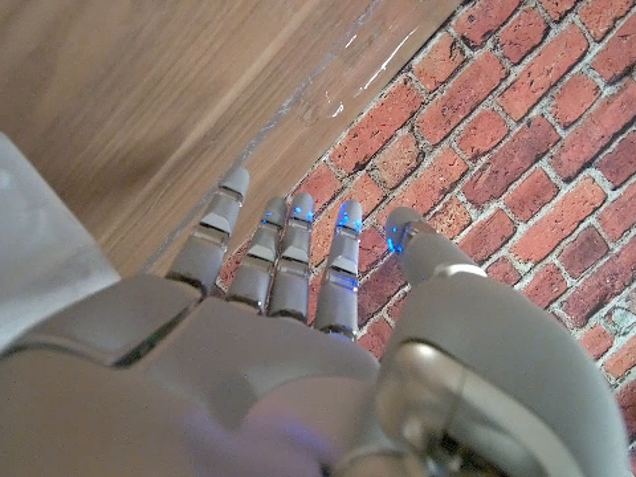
Depth reading at the spot at pixel column 521, row 168 (inches)? Answer in JSON.
=> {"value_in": 21.0}
Camera distance of the spot at pixel column 105, row 89 (inches)? Answer in JSON.
=> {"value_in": 5.3}
Can you tell how far the spot at pixel column 375, row 121 is from the camera (inches)? Answer in JSON.
=> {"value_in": 21.4}
does the spot at pixel column 151, row 168 exceed 18 inches in distance from the camera
Answer in JSON.
=> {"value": false}
what is distance of the spot at pixel column 600, row 80 to the camera
Use inches. Answer in JSON.
=> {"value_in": 20.8}
distance camera the spot at pixel column 98, row 104
Use inches. Answer in JSON.
=> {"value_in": 5.4}
How far is the spot at pixel column 612, row 244 from me, looking through this camera (inches)? Answer in JSON.
=> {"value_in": 21.1}
